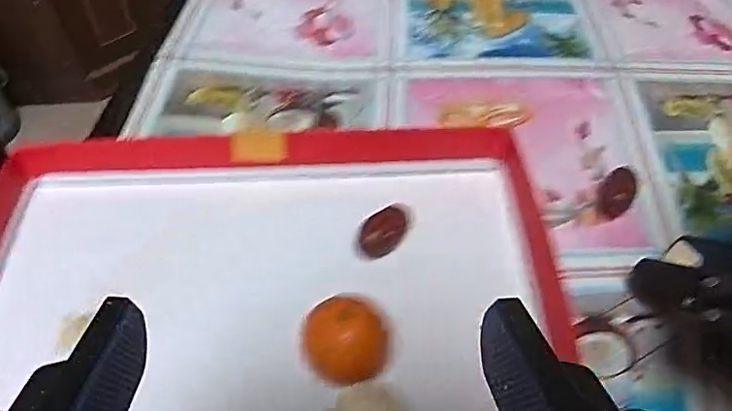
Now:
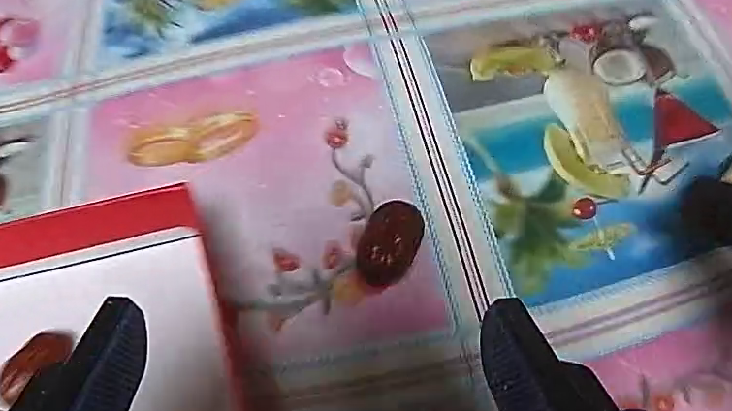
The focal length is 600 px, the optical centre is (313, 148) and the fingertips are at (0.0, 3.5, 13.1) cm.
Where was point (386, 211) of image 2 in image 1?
[617, 174]
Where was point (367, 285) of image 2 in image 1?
[603, 216]
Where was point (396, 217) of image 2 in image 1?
[623, 179]
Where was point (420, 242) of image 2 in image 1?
[635, 197]
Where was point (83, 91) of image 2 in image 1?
[399, 71]
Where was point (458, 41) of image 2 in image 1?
[656, 89]
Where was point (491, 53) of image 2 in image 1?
[677, 100]
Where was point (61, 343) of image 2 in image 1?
[408, 217]
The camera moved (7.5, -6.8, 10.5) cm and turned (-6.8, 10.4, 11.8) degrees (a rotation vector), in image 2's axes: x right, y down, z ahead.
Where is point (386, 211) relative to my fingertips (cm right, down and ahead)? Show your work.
In image 1: (617, 174)
Lens distortion: noticeable, but triangulation still works here
Without the rotation = (617, 174) rotated by (6.8, -10.4, -11.8) degrees = (485, 56)
Shift in y = 56 - 211 = -155 px
Pixels from centre = 56 - 148 = -92 px
Depth = (focal length * move down - pixels from centre * move ahead) / shift = (600 * (-6.8) - (-92) * 10.5) / (-155) = (-4080 - (-966)) / (-155) = -3114 / (-155) = 20.1 cm
Right of the camera = (x - centre x) * depth / focal length = (386 - 313) * 20.1 / 600 = 2.4 cm
Down from the camera = (y - centre y) * depth / focal length = (211 - 148) * 20.1 / 600 = 2.1 cm
Offset = (right, down, depth) - fingertips = (2.4, 2.1, 20.1) - (0.0, 3.5, 13.1) = (2.4, -1.4, 7.0) cm
Is that point where the fingertips would close? no
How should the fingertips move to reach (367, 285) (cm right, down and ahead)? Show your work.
In image 1: (603, 216)
Lens distortion: noticeable, but triangulation still works here
Without the rotation = (603, 216) rotated by (6.8, -10.4, -11.8) degrees = (479, 97)
Shift in y = 97 - 285 = -188 px
Pixels from centre = 97 - 148 = -51 px
Depth = (focal length * move down - pixels from centre * move ahead) / shift = (600 * (-6.8) - (-51) * 10.5) / (-188) = (-4080 - (-535.5)) / (-188) = -3544.5 / (-188) = 18.9 cm
Right of the camera = (x - centre x) * depth / focal length = (367 - 313) * 18.9 / 600 = 1.7 cm
Down from the camera = (y - centre y) * depth / focal length = (285 - 148) * 18.9 / 600 = 4.3 cm
Offset = (right, down, depth) - fingertips = (1.7, 4.3, 18.9) - (0.0, 3.5, 13.1) = (1.7, 0.8, 5.8) cm
Is that point where the fingertips would close? no
